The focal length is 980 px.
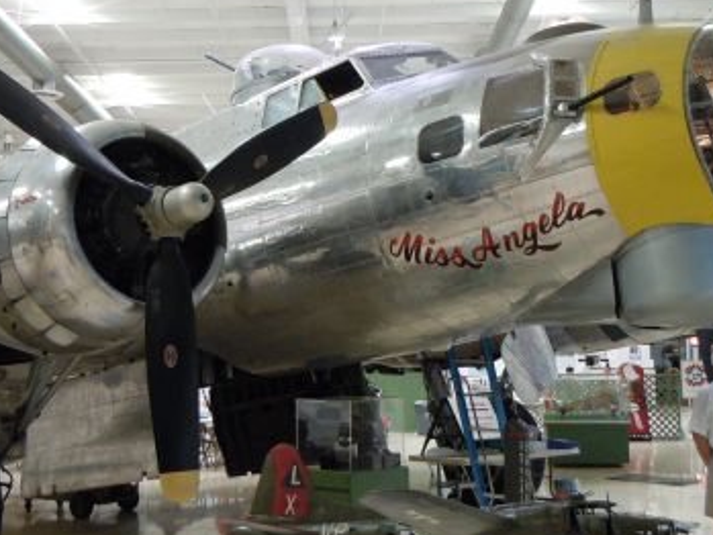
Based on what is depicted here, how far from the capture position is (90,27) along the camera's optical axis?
1579cm

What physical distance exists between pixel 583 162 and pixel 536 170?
254mm

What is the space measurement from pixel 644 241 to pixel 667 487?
820 cm

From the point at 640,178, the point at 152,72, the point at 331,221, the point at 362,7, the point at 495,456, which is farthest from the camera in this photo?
the point at 152,72

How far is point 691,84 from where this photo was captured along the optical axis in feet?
15.3

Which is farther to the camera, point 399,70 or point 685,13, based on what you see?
point 685,13

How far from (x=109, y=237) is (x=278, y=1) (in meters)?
10.4

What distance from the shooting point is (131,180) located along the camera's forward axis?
5198 millimetres

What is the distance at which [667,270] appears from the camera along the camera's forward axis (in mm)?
4824

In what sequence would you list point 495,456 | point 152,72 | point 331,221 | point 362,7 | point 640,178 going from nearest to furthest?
point 640,178 < point 331,221 < point 495,456 < point 362,7 < point 152,72

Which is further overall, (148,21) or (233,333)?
(148,21)

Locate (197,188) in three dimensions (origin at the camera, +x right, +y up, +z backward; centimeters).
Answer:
(-82, 40, -497)

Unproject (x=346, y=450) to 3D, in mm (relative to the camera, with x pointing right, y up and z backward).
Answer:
(-66, -1144, -6121)

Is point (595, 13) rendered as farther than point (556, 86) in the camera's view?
Yes

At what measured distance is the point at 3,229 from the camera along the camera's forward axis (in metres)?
5.35

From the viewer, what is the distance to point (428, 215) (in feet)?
17.4

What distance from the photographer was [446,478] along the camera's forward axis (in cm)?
1103

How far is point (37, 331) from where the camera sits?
5361mm

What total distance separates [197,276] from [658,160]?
251cm

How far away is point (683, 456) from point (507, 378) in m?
9.25

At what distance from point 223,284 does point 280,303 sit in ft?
1.49

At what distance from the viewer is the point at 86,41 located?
54.0 ft

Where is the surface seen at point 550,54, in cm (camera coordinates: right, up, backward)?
(100, 110, -509)
